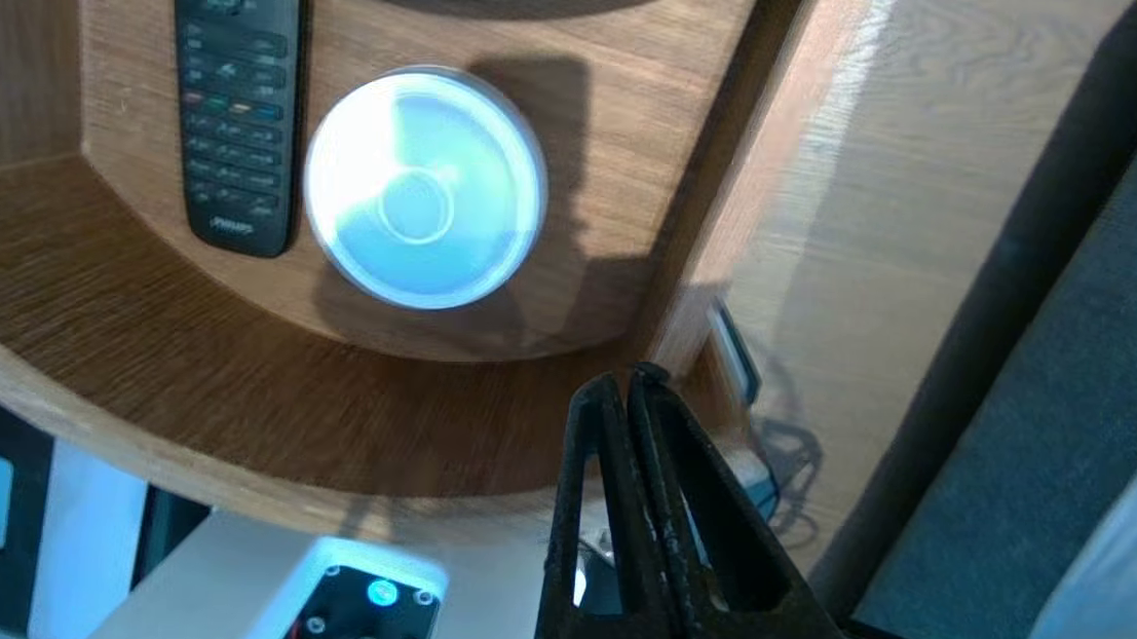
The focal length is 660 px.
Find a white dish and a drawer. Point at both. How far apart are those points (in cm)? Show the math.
White dish: at (427, 189), depth ≈ 22.2 cm
Drawer: at (154, 412), depth ≈ 23.4 cm
Difference in the image plane ≈ 12.5 cm
Depth difference = 23.4 − 22.2 = 1.2 cm
Straight-line distance = √(difference in the image plane² + depth difference²) = √(12.5² + 1.2²) = 12.6 cm
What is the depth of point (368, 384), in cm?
29.2
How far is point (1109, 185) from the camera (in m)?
0.599
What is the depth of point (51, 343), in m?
0.232
